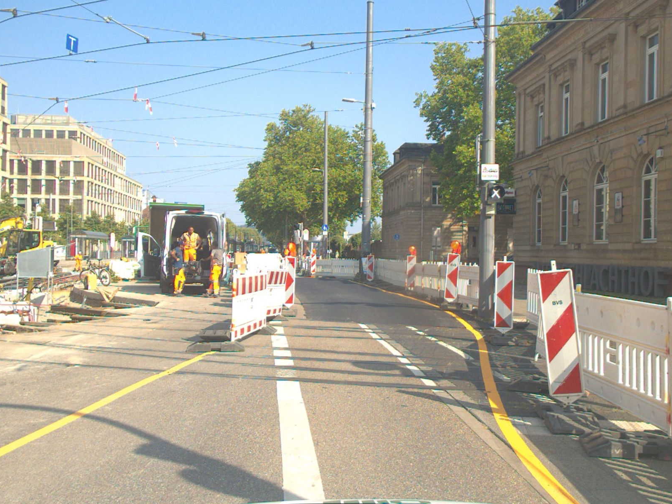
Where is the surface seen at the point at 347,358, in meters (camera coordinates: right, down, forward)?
(0.15, 1.38, 9.25)

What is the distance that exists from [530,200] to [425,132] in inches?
1122

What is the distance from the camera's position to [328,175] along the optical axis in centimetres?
7658

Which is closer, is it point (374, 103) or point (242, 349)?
point (242, 349)

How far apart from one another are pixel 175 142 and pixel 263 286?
16.5m

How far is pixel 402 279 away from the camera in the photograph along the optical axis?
26.8m

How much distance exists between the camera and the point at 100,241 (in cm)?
7806

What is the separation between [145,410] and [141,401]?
348 mm

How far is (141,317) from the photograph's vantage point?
14.2m

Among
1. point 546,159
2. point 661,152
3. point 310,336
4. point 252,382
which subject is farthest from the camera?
point 546,159

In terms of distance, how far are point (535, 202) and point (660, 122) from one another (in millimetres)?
12414

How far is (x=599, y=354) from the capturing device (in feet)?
21.3

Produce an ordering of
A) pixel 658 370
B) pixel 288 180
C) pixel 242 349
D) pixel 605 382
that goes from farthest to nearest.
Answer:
pixel 288 180, pixel 242 349, pixel 605 382, pixel 658 370

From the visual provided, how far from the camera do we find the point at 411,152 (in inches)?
2483

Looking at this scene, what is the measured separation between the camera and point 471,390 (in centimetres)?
708

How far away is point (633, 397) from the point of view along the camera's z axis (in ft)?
18.9

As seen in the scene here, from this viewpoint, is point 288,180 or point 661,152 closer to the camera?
point 661,152

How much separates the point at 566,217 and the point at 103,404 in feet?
83.6

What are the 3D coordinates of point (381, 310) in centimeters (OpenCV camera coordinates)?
(104, 126, 1550)

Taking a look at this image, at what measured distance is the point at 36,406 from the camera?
20.5 feet

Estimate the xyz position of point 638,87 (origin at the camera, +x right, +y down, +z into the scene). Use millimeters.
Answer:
(10201, -5300, 22788)

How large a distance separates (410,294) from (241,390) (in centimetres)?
1364

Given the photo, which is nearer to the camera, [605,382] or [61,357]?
[605,382]
